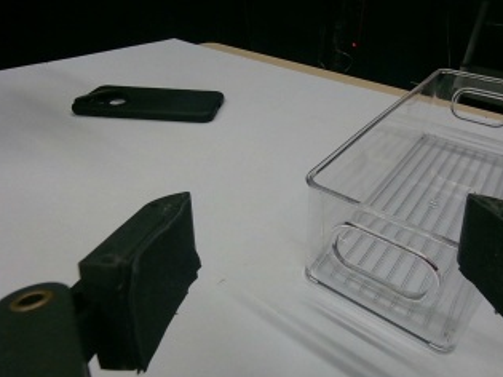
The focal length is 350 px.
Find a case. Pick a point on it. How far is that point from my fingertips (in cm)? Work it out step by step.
Where the fingertips would meet: at (325, 216), depth: about 11.2 cm
Case: at (147, 103), depth: about 40.9 cm
Ahead = object depth - fingertip depth = 40.9 - 11.2 = 29.7 cm
Right of the fingertips: about -18.6 cm
Down from the fingertips: about -11.2 cm
Total distance = sqrt(ahead^2 + right^2 + down^2) = sqrt(29.7^2 + (-18.6)^2 + (-11.2)^2) = 36.8 cm
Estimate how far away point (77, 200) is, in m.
0.272
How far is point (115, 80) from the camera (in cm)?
48.6
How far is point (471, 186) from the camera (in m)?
0.305
